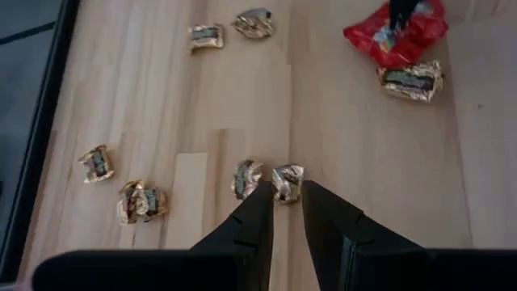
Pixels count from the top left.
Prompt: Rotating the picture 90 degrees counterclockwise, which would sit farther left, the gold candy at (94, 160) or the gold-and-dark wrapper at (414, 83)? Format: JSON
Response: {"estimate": "the gold-and-dark wrapper"}

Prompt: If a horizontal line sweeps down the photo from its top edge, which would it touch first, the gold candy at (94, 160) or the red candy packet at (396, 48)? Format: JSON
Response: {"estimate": "the red candy packet"}

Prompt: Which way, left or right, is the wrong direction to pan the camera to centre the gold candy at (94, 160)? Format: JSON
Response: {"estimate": "right"}

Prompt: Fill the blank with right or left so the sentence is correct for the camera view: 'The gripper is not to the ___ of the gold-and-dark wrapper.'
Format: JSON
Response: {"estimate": "right"}

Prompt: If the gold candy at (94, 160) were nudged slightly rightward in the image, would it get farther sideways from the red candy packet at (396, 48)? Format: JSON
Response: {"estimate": "no"}

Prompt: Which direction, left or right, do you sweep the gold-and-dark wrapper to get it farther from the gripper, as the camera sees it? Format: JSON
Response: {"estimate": "right"}

